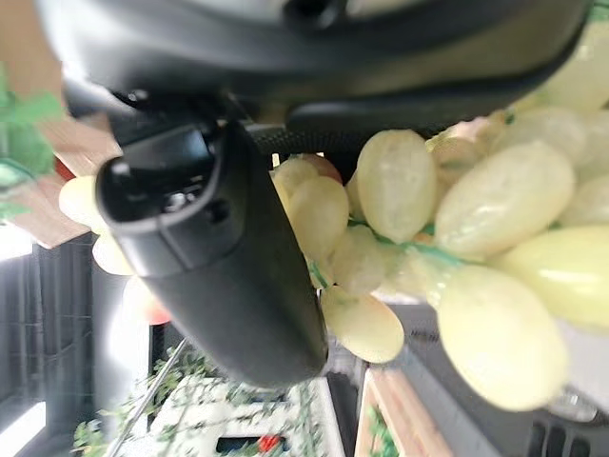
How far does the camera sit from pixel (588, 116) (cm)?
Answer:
about 7.1 cm
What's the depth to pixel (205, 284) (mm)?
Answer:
about 57 mm
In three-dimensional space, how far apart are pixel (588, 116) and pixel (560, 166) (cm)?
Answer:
about 1.9 cm
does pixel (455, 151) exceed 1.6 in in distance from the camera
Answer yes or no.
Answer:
yes
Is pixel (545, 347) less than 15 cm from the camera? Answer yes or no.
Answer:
yes
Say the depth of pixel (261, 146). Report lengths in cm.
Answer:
about 8.1 cm
